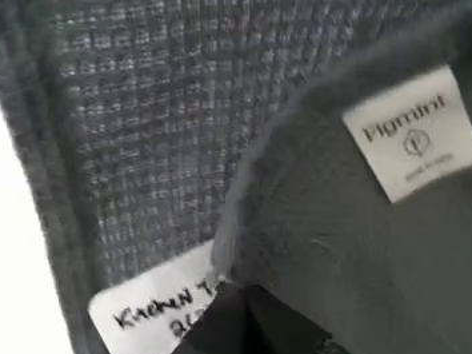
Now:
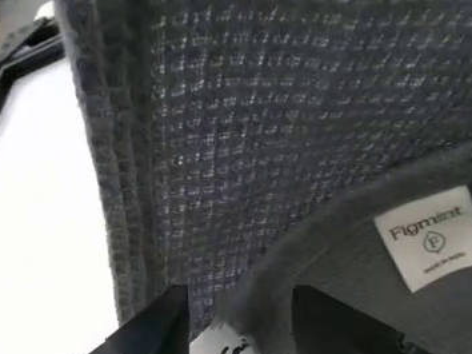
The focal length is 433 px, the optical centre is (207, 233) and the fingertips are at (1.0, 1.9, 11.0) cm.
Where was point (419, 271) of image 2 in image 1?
[400, 179]
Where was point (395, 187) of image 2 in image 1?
[364, 72]
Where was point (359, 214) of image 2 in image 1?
[325, 111]
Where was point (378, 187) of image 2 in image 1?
[344, 74]
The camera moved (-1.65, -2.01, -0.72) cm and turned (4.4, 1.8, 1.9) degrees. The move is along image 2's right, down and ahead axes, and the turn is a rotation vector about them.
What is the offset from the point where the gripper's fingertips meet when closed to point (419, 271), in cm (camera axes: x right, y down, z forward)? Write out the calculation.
Same point in image 1: (400, 179)
Lens distortion: small
With the camera's turn undone = (400, 179) rotated by (-4.4, -1.8, -1.9) degrees = (381, 207)
Disparity in y = 207 - 271 = -64 px
Pixels from centre = 207 - 233 = -26 px
Depth = (focal length * move down - pixels from centre * move ahead) / disparity = (433 * (-2.01) - (-26) * (-0.72)) / (-64) = (-870.33 - 18.72) / (-64) = -889.05 / (-64) = 13.9 cm
Right of the camera = (x - centre x) * depth / focal length = (419 - 207) * 13.9 / 433 = 6.8 cm
Down from the camera = (y - centre y) * depth / focal length = (271 - 233) * 13.9 / 433 = 1.2 cm
From the fingertips = (right, down, depth) - fingertips = (6.8, 1.2, 13.9) - (1.0, 1.9, 11.0) = (5.8, -0.7, 2.9) cm
Between the fingers? no
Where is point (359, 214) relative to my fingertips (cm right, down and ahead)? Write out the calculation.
Same point in image 1: (325, 111)
Lens distortion: small
With the camera's turn undone = (325, 111) rotated by (-4.4, -1.8, -1.9) degrees = (305, 144)
Disparity in y = 144 - 214 = -70 px
Pixels from centre = 144 - 233 = -89 px
Depth = (focal length * move down - pixels from centre * move ahead) / disparity = (433 * (-2.01) - (-89) * (-0.72)) / (-70) = (-870.33 - 64.08) / (-70) = -934.41 / (-70) = 13.3 cm
Right of the camera = (x - centre x) * depth / focal length = (359 - 207) * 13.3 / 433 = 4.7 cm
Down from the camera = (y - centre y) * depth / focal length = (214 - 233) * 13.3 / 433 = -0.6 cm
From the fingertips = (right, down, depth) - fingertips = (4.7, -0.6, 13.3) - (1.0, 1.9, 11.0) = (3.7, -2.5, 2.3) cm
Between the fingers? no
